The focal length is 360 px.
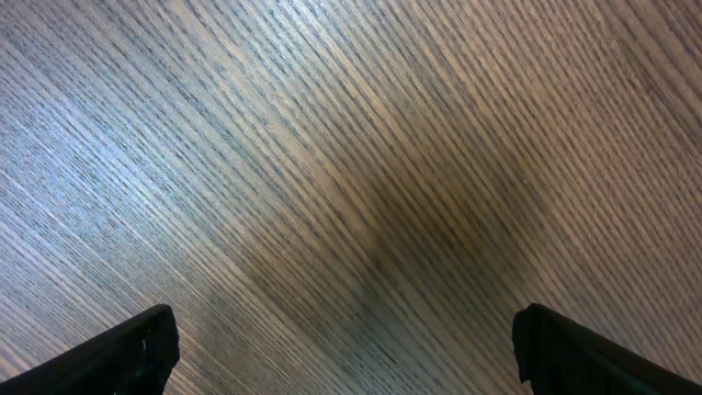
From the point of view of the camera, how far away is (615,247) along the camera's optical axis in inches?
4.56

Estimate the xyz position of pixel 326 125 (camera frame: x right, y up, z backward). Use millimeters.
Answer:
(-8, 22, -109)

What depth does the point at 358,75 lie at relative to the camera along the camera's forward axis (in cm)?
10.6

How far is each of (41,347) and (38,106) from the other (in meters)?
0.09

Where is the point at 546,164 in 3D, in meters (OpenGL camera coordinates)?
(0.060, 0.011, -0.110)

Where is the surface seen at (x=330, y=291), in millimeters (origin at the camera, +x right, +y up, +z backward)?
(-8, -32, -121)

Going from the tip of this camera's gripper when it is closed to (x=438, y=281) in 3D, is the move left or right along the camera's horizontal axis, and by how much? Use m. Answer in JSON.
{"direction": "right", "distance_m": 0.030}

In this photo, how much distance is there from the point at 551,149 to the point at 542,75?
0.89 inches

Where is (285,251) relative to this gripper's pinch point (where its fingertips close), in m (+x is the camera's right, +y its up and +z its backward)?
(-0.021, 0.016, -0.023)

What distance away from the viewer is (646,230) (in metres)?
0.11

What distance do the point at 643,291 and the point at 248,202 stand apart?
0.444ft

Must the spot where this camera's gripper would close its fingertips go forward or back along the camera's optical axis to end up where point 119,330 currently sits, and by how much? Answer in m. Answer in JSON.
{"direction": "back", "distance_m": 0.020}

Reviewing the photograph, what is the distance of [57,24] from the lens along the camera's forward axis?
105 mm

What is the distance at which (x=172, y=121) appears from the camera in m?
0.11

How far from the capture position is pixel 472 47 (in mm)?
104

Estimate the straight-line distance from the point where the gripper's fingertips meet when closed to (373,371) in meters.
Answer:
0.04

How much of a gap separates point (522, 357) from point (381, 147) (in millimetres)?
71

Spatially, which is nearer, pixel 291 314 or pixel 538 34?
pixel 538 34

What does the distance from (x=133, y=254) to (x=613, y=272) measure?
0.16m

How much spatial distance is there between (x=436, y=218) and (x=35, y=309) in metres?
0.14

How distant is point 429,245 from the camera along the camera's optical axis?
0.12 metres

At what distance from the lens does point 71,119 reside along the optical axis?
0.363 feet

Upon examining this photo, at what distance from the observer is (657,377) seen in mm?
58
